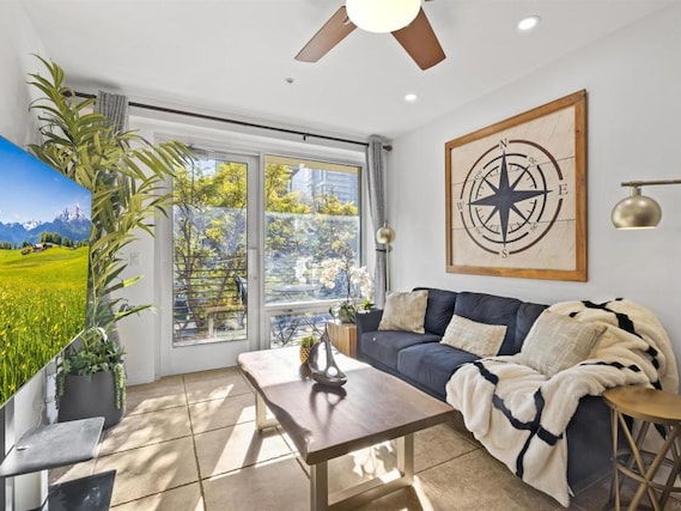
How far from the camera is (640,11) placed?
6.86 ft

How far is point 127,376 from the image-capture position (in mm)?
3319

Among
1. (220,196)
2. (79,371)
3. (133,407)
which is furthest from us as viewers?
(220,196)

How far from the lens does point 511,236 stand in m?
2.96

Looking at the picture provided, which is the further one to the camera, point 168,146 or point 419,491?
point 168,146

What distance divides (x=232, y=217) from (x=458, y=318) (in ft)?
8.26

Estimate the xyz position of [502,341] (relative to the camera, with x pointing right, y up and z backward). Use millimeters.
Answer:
(1193, -634, -2644)

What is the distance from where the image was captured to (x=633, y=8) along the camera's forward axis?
6.80ft

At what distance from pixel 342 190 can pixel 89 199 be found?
294 centimetres

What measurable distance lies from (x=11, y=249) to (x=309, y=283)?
328 cm

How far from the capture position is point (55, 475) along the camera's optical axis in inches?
81.6

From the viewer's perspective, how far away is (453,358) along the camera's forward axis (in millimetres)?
2544

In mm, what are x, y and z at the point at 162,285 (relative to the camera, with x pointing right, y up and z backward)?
(-1750, -293, -3602)

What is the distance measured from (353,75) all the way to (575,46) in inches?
61.4

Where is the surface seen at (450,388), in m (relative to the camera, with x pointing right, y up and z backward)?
(0.70, -0.84, -2.27)

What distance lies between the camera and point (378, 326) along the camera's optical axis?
3534mm

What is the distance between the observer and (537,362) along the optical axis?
2.12 meters

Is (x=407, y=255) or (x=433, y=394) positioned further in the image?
(x=407, y=255)

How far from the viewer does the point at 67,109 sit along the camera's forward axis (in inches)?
85.4

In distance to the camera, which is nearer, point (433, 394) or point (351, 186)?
point (433, 394)

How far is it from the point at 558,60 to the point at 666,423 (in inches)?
95.6

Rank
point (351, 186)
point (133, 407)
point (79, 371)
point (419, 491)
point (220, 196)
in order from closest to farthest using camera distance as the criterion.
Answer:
1. point (419, 491)
2. point (79, 371)
3. point (133, 407)
4. point (220, 196)
5. point (351, 186)

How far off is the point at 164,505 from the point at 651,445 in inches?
99.3
